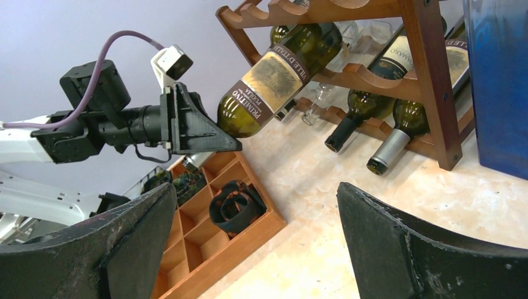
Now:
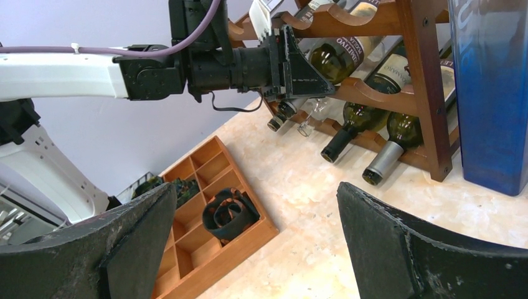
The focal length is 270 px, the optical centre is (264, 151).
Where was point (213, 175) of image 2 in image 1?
[220, 167]
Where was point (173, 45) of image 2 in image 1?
moved
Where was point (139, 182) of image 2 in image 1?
[148, 176]
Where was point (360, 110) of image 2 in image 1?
[365, 97]
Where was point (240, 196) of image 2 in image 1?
[246, 189]
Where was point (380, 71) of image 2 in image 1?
[386, 54]
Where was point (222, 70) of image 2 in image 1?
moved
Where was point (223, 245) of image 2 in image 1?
[230, 238]
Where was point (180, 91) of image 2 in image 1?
moved
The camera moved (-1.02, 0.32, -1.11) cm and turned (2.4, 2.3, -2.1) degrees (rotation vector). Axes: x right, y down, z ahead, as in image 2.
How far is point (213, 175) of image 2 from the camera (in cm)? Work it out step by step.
Match in image 1: (220, 167)
Lens distortion: small
With the camera's turn undone = (220, 167) rotated by (-2.4, -2.3, 2.1) degrees = (208, 177)
Shift in x = 208 - 213 = -5 px, too small to triangulate
Estimated depth: about 64.7 cm
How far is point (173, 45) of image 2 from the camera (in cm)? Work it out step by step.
Match in image 1: it moved, so can't triangulate
Estimated depth: about 33.0 cm
